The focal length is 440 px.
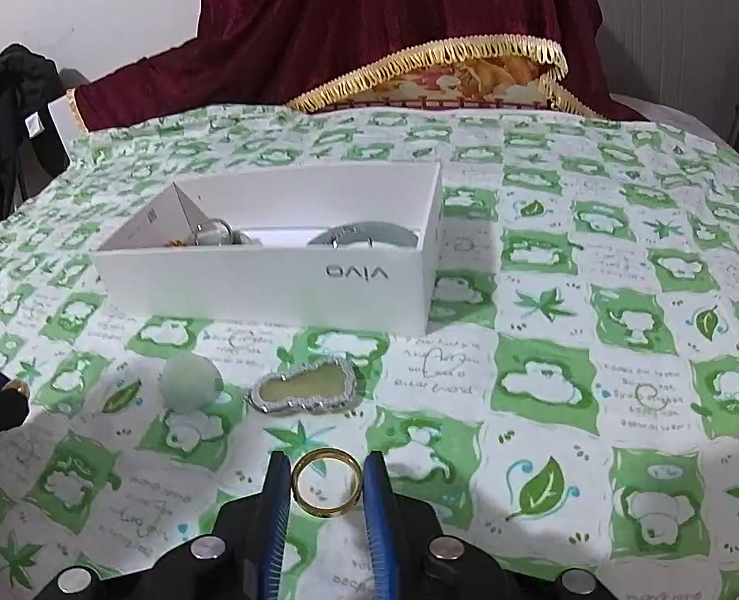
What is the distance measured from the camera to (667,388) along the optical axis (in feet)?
0.503

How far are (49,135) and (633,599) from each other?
127.4cm

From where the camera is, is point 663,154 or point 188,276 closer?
point 188,276

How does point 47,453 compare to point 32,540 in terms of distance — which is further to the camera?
point 47,453

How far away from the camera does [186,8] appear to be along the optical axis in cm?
71.7

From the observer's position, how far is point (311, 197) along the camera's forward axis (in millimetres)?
267

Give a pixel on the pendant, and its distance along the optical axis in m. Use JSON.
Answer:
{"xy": [306, 389], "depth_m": 0.173}

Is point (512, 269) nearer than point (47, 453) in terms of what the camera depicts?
No

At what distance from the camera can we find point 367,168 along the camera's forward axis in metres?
0.247

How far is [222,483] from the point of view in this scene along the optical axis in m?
0.144

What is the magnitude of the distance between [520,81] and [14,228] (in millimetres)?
649

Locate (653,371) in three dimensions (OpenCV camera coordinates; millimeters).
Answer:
(127, 26, 161)

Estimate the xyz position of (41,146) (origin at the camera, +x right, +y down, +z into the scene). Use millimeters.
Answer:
(-835, -443, 852)

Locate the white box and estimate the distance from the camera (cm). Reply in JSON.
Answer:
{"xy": [272, 281], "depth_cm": 19.4}

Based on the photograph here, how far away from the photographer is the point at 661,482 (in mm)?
122

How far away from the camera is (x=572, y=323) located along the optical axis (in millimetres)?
189

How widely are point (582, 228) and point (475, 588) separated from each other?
9.58 inches

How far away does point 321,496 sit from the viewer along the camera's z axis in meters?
0.137

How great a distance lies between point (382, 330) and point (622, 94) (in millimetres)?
747
